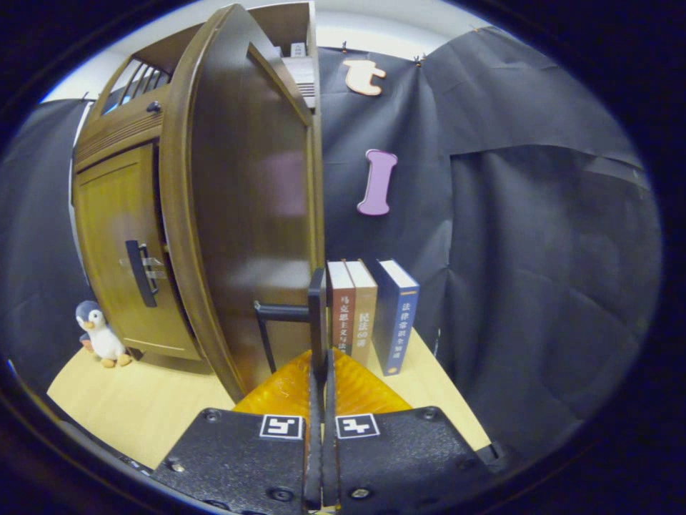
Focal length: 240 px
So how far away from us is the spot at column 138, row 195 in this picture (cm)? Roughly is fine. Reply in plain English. Approximately 25 cm.
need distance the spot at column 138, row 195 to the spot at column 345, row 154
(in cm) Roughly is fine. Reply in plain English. Straight line: 76 cm.
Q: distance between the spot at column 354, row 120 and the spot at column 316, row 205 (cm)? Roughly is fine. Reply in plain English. Approximately 72 cm.
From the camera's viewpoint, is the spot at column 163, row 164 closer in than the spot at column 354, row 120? yes
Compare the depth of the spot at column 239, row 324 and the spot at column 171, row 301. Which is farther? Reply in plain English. The spot at column 171, row 301, it's more distant.
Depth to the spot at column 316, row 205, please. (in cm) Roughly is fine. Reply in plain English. It's 34 cm away.
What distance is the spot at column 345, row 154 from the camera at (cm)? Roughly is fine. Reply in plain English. I'd estimate 83 cm.
